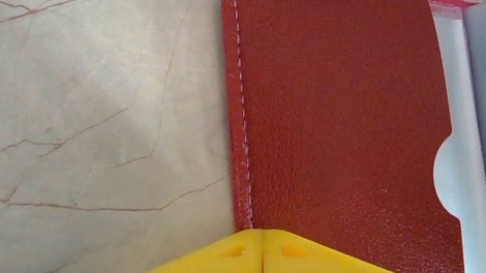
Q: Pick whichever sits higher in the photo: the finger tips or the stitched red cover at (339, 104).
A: The stitched red cover at (339, 104) is higher in the photo.
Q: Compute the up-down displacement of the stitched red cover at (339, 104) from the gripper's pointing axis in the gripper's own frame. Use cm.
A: Should be 2.5 cm up.
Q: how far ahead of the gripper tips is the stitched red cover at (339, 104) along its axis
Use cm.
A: The stitched red cover at (339, 104) is 2.5 cm ahead.
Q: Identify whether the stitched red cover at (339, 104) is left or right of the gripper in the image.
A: My answer: right.
